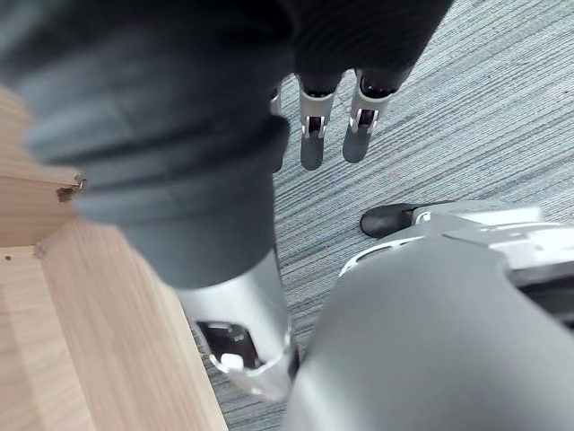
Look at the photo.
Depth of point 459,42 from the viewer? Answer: Looks like 53 cm.
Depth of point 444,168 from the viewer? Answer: Looks like 54 cm.
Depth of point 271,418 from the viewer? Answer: Looks like 66 cm.
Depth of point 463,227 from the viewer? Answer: Looks like 21 cm.
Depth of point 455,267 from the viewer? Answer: Looks like 10 cm.
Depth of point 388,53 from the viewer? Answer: Looks like 7 cm.
